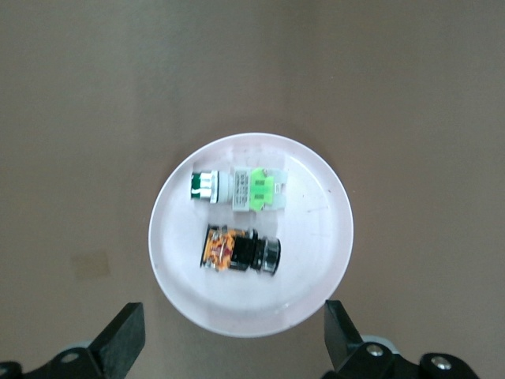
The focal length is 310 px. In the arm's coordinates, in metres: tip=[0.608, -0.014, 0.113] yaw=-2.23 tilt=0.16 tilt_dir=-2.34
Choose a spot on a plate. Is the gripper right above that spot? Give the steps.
Plate: at (233, 303)
Spot straight below the gripper: (225, 255)
Gap right in the image ≈ 0.008 m
Gap up in the image ≈ -0.054 m
Image right, in the arm's axes = (cos(yaw), sin(yaw)) = (cos(-2.23), sin(-2.23)) = (-0.612, -0.790)
Image up, in the arm's axes = (-sin(yaw), cos(yaw)) = (0.790, -0.612)
Move = gap right × image right + gap up × image up = 0.008 × (-0.612, -0.790) + (-0.054) × (0.790, -0.612) = (-0.048, 0.027) m
Target = tip + move = (0.608, -0.014) + (-0.048, 0.027) = (0.560, 0.013) m
Length of the move = √((-0.048)² + 0.027²) = 0.055 m
Lined up (within 0.02 m)? 0.055 ≥ 0.02, so no
